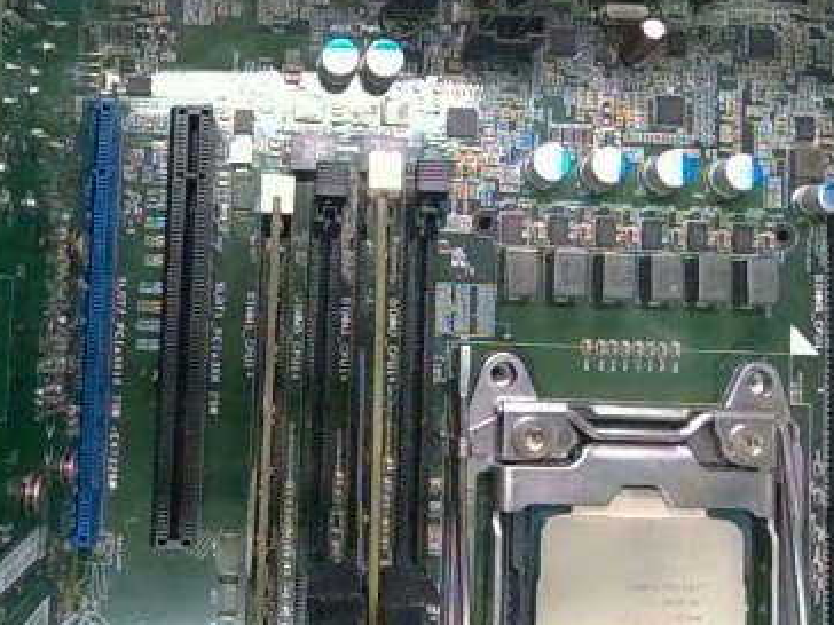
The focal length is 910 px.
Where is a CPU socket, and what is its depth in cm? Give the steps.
Location: (635, 591)
Opposite edges: (457, 534), (798, 547)
Size in the image = sqrt((798 - 457)^2 + (547 - 534)^2) = 341 px
True size: about 7.3 cm
Distance = focal length * true size / size in the image = 910 * 7.3 / 341 = 19.5 cm
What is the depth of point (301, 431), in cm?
18.9
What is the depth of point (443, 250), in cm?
19.5
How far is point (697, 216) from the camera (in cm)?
19.7
